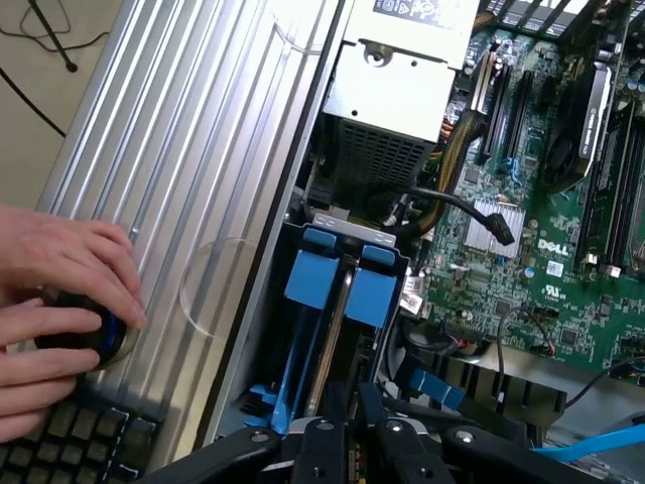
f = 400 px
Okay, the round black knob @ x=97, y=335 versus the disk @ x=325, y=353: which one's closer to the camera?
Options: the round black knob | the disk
the disk
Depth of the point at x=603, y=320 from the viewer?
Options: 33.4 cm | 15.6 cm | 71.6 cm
33.4 cm
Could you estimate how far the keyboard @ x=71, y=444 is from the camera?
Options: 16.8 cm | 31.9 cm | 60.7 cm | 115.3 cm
31.9 cm
